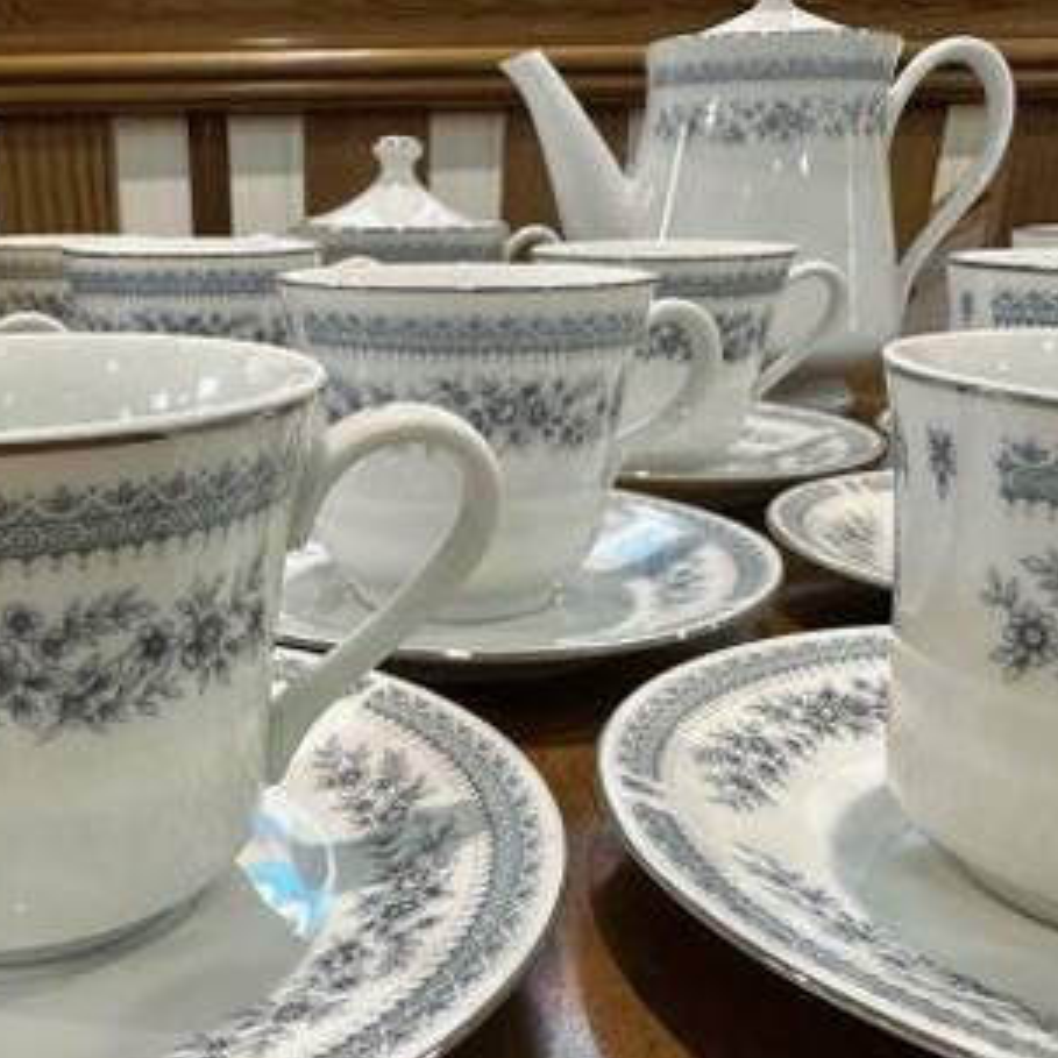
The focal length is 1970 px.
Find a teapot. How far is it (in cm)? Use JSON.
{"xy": [773, 148], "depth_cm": 78.5}
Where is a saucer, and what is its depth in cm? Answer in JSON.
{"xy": [588, 612], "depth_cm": 58.3}
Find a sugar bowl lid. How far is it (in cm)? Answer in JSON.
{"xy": [392, 197], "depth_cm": 87.9}
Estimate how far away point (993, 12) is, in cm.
116.0
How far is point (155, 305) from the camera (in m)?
0.686
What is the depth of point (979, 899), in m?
0.439
